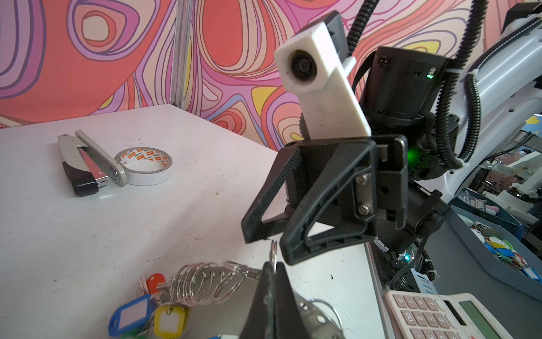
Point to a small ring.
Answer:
(273, 254)

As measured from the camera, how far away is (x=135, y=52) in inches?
21.72

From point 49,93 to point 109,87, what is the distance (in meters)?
0.127

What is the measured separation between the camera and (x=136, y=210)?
0.959 ft

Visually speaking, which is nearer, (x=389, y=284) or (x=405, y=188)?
(x=405, y=188)

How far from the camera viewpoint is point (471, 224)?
24.84 inches

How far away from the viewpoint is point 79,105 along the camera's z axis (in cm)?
47.1

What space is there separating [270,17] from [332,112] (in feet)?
1.941

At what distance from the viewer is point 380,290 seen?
320 millimetres

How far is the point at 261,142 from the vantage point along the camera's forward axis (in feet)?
2.449

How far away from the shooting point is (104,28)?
0.461 meters

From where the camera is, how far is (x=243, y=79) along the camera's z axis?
0.673 metres

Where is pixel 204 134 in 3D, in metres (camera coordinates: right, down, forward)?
(-0.210, -0.090, 0.580)

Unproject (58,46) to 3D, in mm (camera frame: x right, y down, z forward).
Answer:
(-452, -236, 399)

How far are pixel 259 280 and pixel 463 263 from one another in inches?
25.11

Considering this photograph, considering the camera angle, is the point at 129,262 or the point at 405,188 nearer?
the point at 405,188

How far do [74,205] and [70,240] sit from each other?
0.194 ft

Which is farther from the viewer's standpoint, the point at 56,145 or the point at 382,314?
the point at 56,145

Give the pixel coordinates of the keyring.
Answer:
[338, 317]
